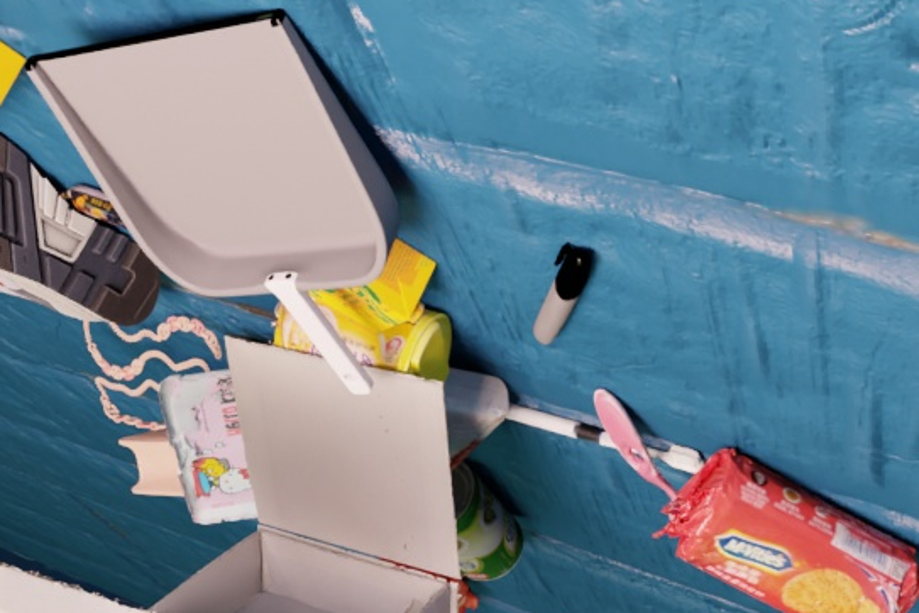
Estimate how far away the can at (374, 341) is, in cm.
100.6
